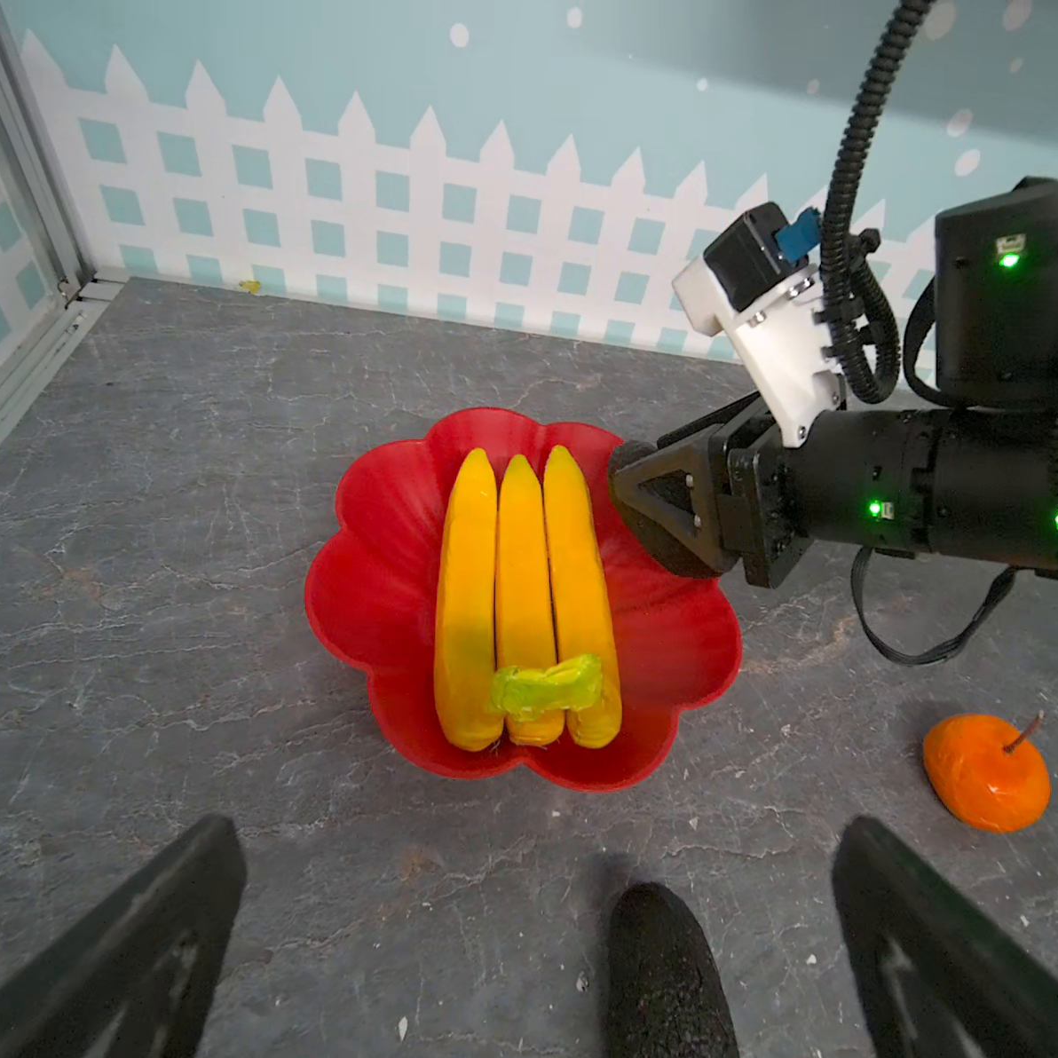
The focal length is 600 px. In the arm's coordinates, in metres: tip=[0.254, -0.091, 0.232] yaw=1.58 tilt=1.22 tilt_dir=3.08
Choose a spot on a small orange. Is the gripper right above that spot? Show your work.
Small orange: pixel (987, 770)
Going straight down, the gripper lands at: (436, 1017)
Gap right in the image ≈ 0.295 m
Gap up in the image ≈ 0.099 m
Image right, in the arm's axes = (cos(yaw), sin(yaw)) = (cos(1.58), sin(1.58)) = (-0.009, 1.000)
Image up, in the arm's axes = (-sin(yaw), cos(yaw)) = (-1.000, -0.009)
Move = gap right · image right + gap up · image up = 0.295 · (-0.009, 1.000) + 0.099 · (-1.000, -0.009) = (-0.102, 0.294) m
Target = tip + move = (0.254, -0.091) + (-0.102, 0.294) = (0.152, 0.203) m
Length of the move = √((-0.102)² + 0.294²) = 0.311 m
Lined up (within 0.02 m)? 0.311 ≥ 0.02, so no
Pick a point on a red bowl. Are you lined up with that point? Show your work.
Red bowl: pixel (372, 582)
Going straight down, the gripper lands at: (436, 1017)
Gap right in the image ≈ -0.057 m
Gap up in the image ≈ 0.189 m
Image right, in the arm's axes = (cos(yaw), sin(yaw)) = (cos(1.58), sin(1.58)) = (-0.009, 1.000)
Image up, in the arm's axes = (-sin(yaw), cos(yaw)) = (-1.000, -0.009)
Move = gap right · image right + gap up · image up = -0.057 · (-0.009, 1.000) + 0.189 · (-1.000, -0.009) = (-0.188, -0.059) m
Target = tip + move = (0.254, -0.091) + (-0.188, -0.059) = (0.066, -0.150) m
Length of the move = √((-0.188)² + (-0.059)²) = 0.197 m
Lined up (within 0.02 m)? 0.197 ≥ 0.02, so no
